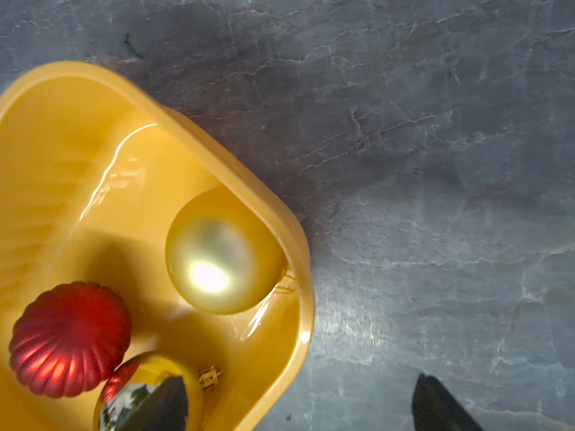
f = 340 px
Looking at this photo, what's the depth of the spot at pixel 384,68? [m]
Roughly 0.174 metres.
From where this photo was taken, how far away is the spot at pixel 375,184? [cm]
Roughly 18.4 centimetres.
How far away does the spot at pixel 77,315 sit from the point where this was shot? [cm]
Roughly 18.8 centimetres.
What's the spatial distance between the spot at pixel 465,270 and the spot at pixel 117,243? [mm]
Roughly 208 millimetres.
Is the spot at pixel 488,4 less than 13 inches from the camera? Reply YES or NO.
YES.
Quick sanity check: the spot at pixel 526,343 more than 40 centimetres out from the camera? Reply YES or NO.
NO.
